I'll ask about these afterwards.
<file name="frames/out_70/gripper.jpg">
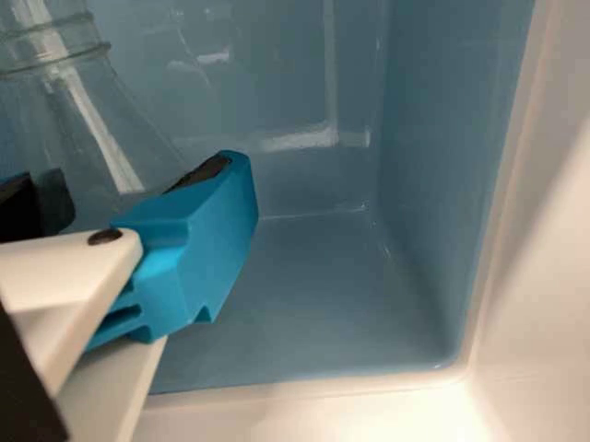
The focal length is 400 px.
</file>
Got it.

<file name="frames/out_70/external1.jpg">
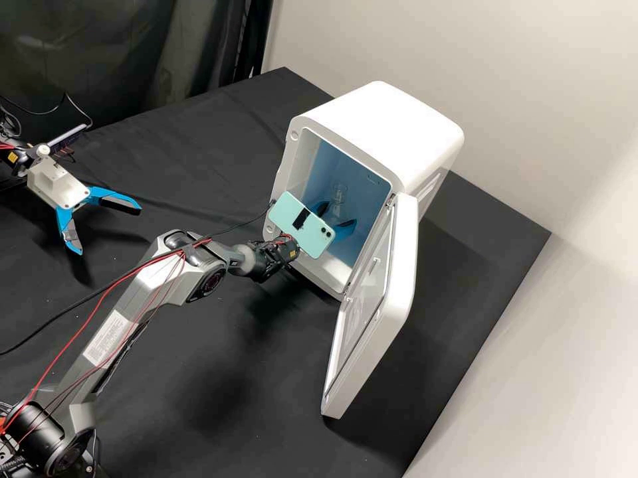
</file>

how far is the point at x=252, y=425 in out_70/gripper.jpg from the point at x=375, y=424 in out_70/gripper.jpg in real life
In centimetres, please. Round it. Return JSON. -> {"answer_cm": 4}
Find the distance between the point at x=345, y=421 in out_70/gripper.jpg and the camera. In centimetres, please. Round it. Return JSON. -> {"answer_cm": 13}
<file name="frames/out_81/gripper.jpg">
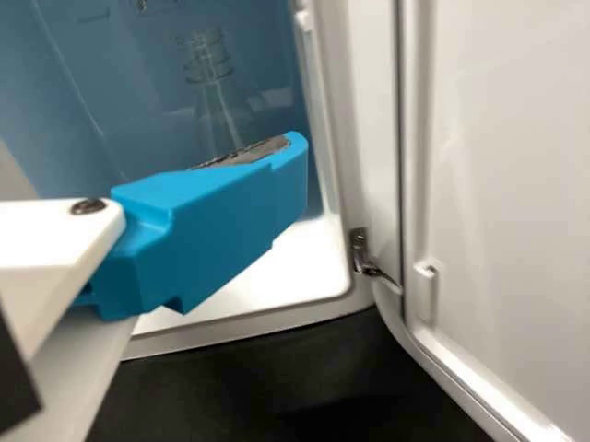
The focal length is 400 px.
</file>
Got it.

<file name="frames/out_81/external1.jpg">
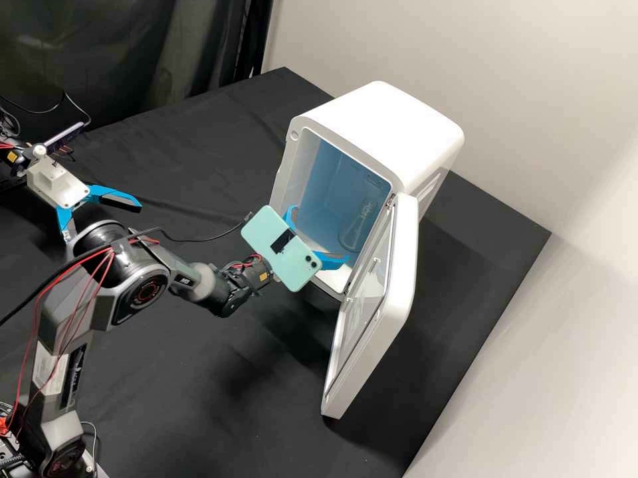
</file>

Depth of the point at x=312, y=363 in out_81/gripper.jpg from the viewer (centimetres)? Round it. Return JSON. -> {"answer_cm": 25}
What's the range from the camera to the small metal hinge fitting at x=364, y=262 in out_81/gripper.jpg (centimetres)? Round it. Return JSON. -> {"answer_cm": 23}
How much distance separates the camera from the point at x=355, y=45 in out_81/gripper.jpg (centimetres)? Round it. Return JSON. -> {"answer_cm": 16}
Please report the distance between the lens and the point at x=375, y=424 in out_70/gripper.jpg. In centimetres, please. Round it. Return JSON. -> {"answer_cm": 13}
